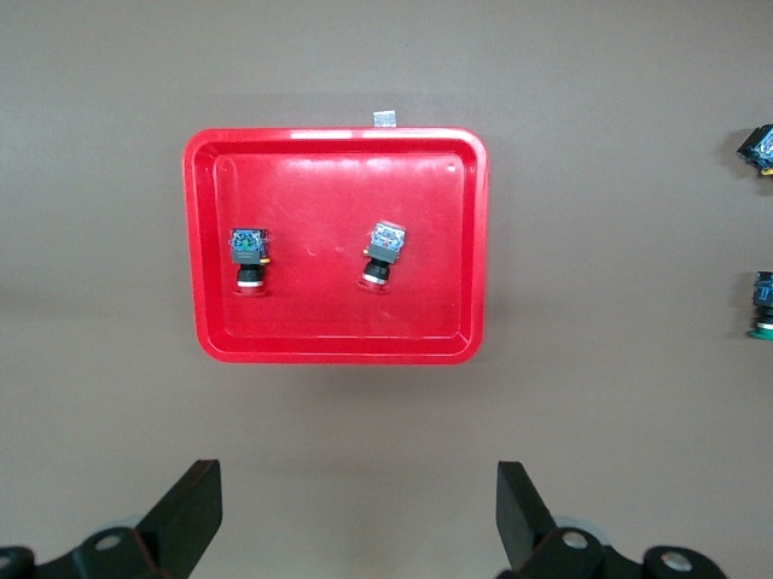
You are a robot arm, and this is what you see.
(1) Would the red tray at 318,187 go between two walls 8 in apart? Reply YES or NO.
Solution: NO.
